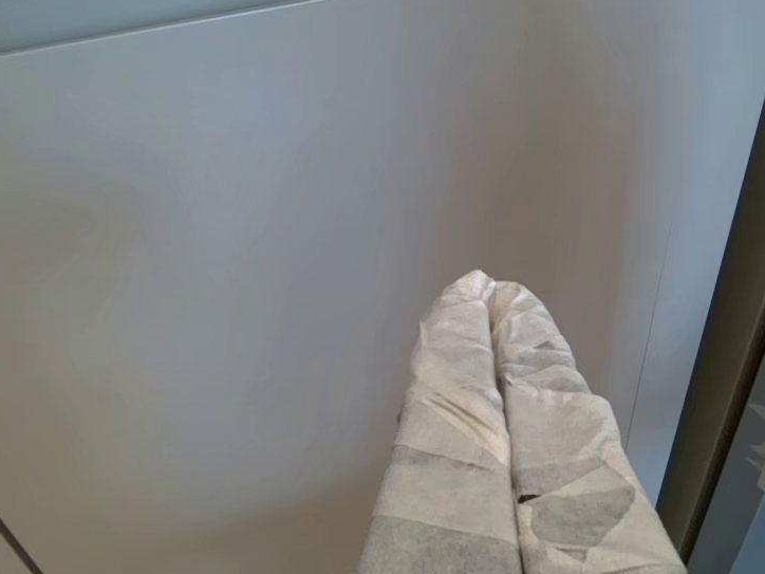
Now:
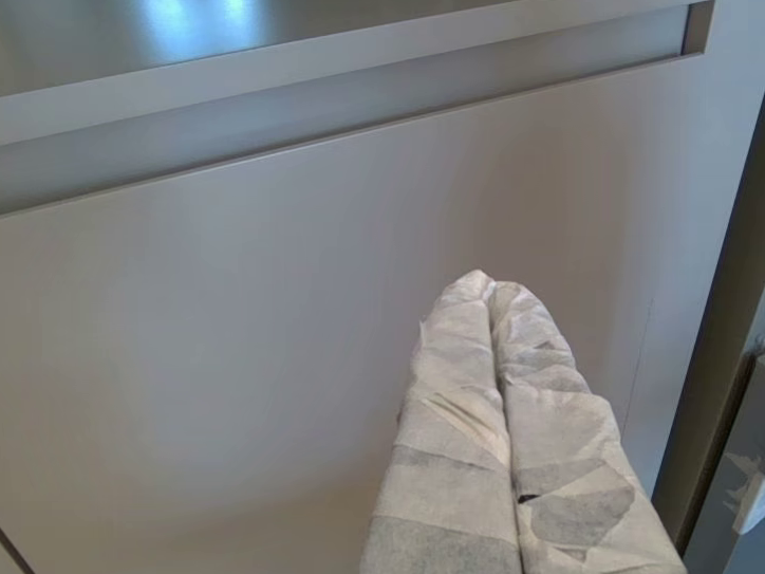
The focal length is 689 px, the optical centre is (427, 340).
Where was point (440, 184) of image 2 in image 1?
[438, 61]
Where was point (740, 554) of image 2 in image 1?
[763, 517]
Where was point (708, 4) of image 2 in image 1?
out of view
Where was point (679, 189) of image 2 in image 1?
[702, 93]
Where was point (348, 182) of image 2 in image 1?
[334, 49]
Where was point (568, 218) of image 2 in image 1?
[582, 117]
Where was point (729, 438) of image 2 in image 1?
[753, 388]
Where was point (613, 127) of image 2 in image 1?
[630, 8]
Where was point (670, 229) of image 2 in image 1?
[692, 141]
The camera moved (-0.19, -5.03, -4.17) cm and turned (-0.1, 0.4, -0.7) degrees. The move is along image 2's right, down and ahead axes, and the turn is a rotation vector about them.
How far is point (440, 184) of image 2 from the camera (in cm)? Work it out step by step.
Same point in image 1: (438, 61)
Lens distortion: small
With the camera's turn undone = (438, 61) rotated by (0.1, -0.4, 0.7) degrees = (437, 60)
Disparity in y = 60 − 184 = -124 px
Pixels from centre = 60 − 340 = -280 px
Depth = (focal length × move down − pixels from centre × move ahead) ÷ disparity = (689 × (-5.03) − (-280) × (-4.17)) ÷ (-124) = (-3465.67 − 1167.6) ÷ (-124) = -4633.27 ÷ (-124) = 37.4 cm
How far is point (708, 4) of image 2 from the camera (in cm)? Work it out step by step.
Same point in image 1: out of view, so can't triangulate
Estimated depth ≈ 38.8 cm
